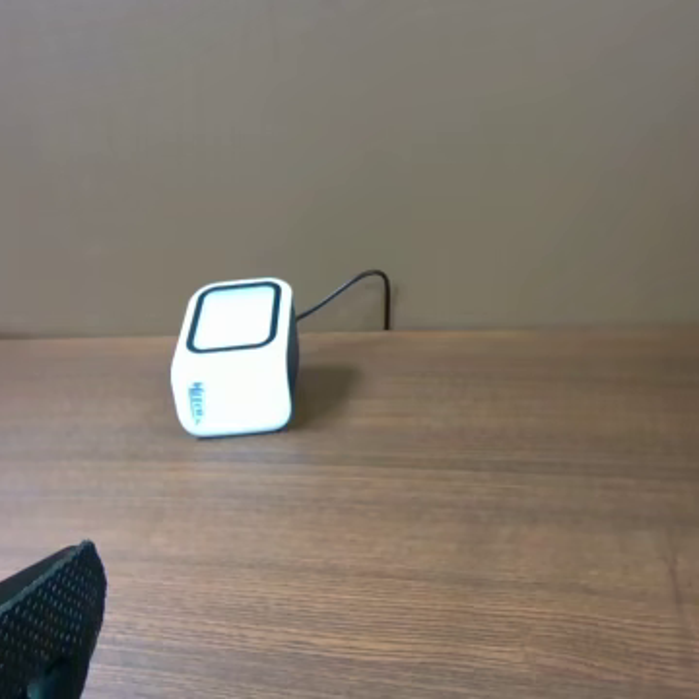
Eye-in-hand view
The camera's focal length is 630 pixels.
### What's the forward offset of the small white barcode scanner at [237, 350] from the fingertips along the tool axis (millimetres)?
about 363 mm

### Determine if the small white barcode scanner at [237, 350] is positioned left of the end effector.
yep

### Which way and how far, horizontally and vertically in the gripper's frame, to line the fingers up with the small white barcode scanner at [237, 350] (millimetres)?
left: 130 mm / down: 130 mm

